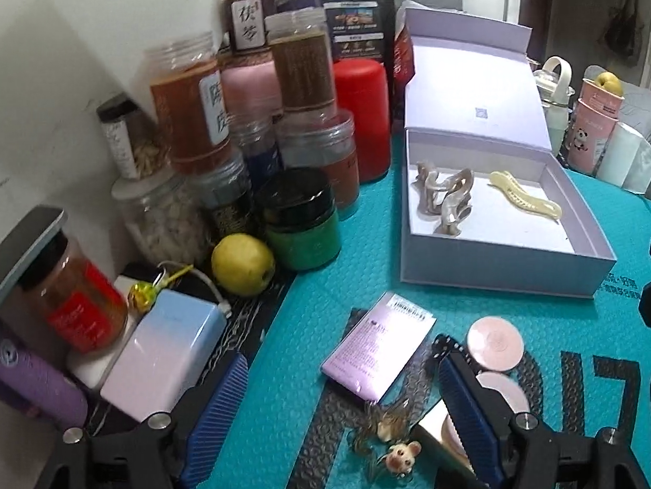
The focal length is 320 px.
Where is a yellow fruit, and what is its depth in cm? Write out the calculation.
Pixel: (241, 264)
Opposite edges: (213, 249), (270, 281)
Size in pixels = √((270 − 213)² + (281 − 249)²) = 65 px
Real size ≈ 5.9 cm
Depth = focal length × real size ÷ size in pixels = 320 × 5.9 ÷ 65 = 29.0 cm
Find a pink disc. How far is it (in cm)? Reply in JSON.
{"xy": [494, 343], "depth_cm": 22.7}
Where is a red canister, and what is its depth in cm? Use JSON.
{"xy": [361, 116], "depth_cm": 34.5}
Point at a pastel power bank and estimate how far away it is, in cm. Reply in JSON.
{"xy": [167, 356], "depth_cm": 22.1}
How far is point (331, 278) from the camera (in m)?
0.307
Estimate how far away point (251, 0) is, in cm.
24.5
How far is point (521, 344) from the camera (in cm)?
22.5
